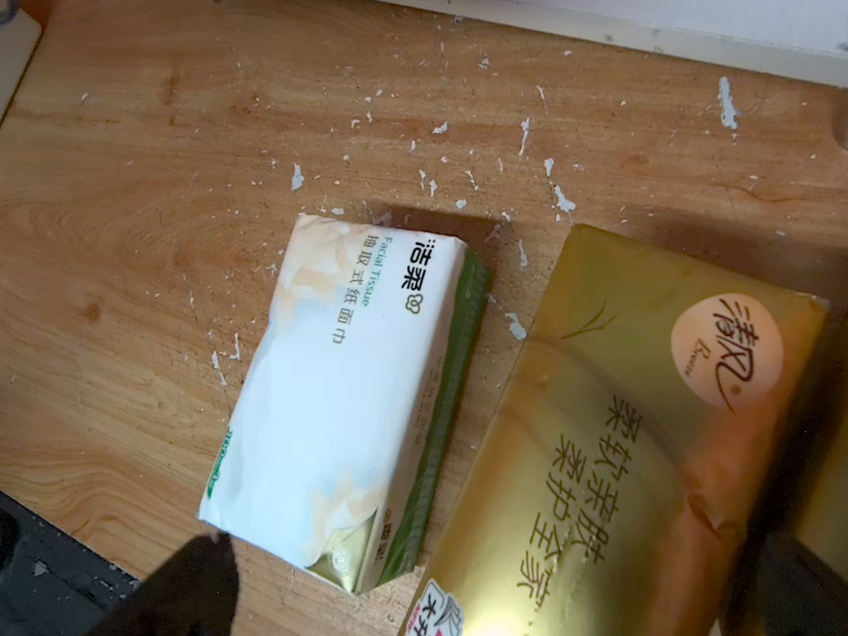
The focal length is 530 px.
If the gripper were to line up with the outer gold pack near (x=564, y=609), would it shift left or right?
right
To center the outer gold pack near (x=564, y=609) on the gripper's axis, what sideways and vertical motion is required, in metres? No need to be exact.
right: 0.02 and down: 0.05
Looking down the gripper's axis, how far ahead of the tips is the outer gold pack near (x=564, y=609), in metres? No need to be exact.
0.03
